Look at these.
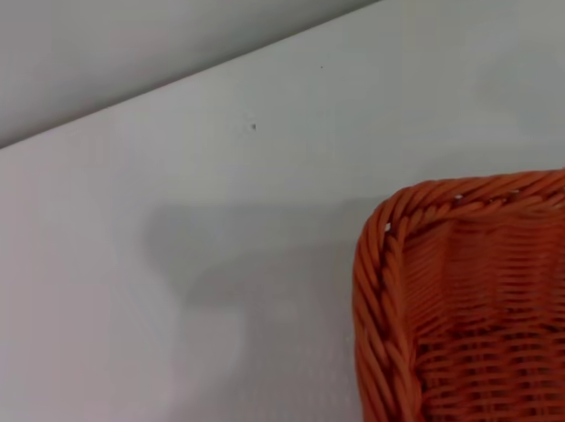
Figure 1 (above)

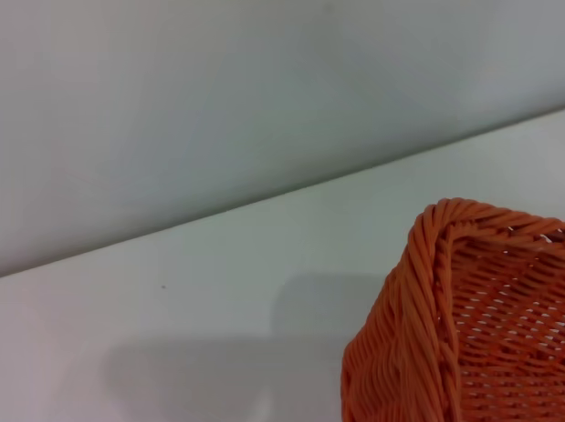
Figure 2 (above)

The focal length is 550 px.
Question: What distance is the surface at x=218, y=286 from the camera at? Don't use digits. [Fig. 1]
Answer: Twenty-seven centimetres

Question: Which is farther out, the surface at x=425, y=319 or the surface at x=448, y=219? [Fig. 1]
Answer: The surface at x=425, y=319

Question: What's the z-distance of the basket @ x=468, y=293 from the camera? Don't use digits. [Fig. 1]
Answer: Twenty-four centimetres

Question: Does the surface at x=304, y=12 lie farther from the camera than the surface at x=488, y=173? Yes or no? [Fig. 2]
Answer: No

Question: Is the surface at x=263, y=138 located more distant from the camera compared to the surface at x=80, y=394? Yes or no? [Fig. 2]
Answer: Yes

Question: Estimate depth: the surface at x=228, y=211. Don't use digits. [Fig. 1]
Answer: Twenty-nine centimetres

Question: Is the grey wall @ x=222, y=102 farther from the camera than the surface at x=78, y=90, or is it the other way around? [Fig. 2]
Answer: The grey wall @ x=222, y=102

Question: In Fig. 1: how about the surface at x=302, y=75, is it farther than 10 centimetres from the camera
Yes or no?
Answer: Yes

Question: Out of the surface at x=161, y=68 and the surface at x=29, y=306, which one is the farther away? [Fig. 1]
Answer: The surface at x=161, y=68

